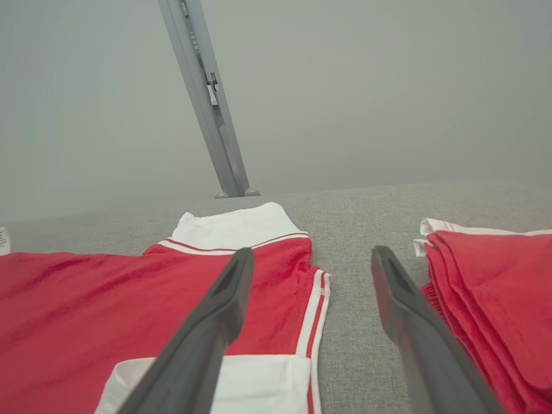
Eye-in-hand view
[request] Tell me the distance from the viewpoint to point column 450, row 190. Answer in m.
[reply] 0.357 m
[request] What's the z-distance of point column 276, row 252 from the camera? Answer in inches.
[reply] 10.4 in
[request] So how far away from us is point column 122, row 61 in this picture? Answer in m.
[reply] 0.651 m
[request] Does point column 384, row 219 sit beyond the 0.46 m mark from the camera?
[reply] no
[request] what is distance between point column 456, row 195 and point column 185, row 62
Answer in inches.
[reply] 22.4 in
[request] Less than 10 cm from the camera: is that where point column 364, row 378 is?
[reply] no
